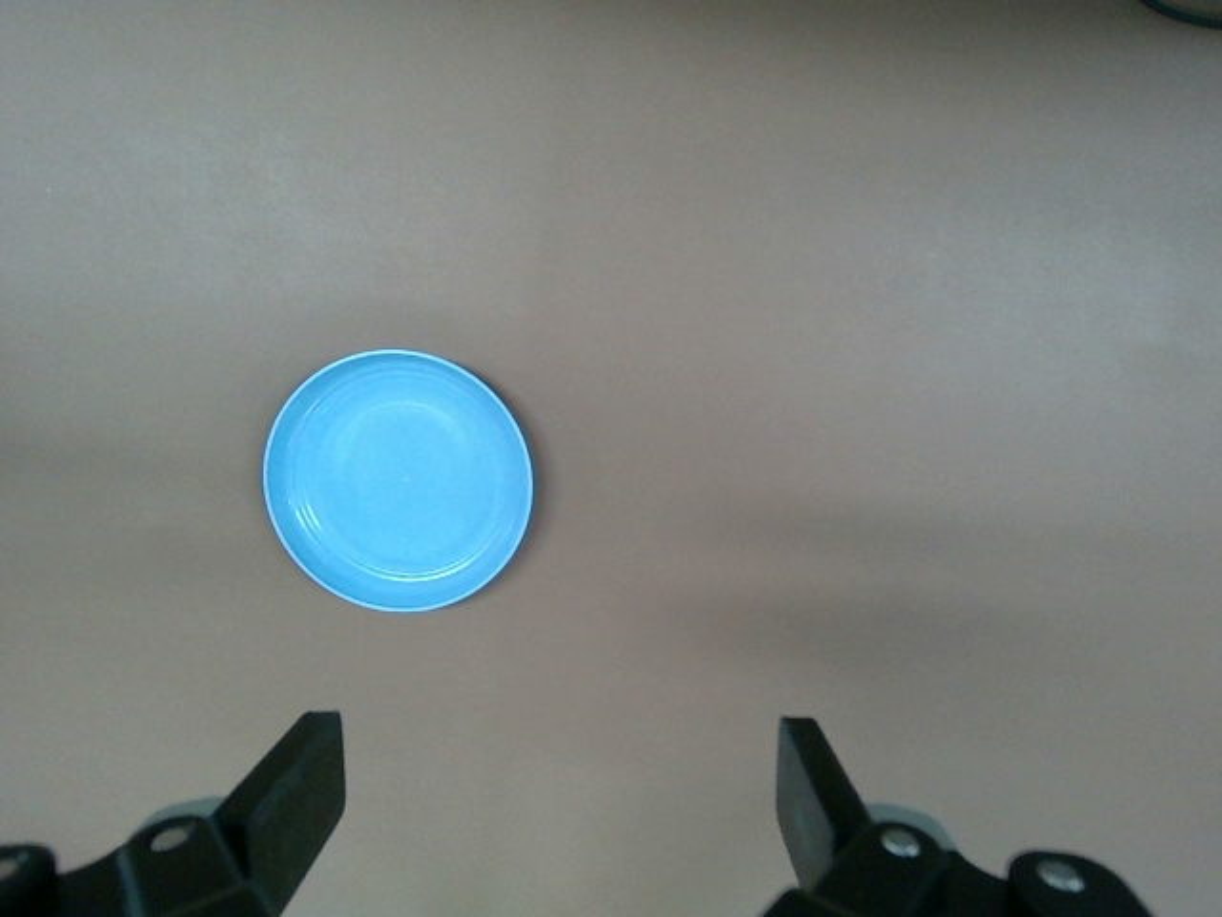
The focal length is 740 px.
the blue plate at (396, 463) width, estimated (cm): 20
